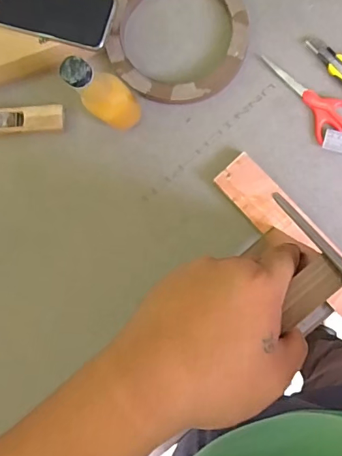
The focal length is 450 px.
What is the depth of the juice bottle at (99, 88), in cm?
55.0
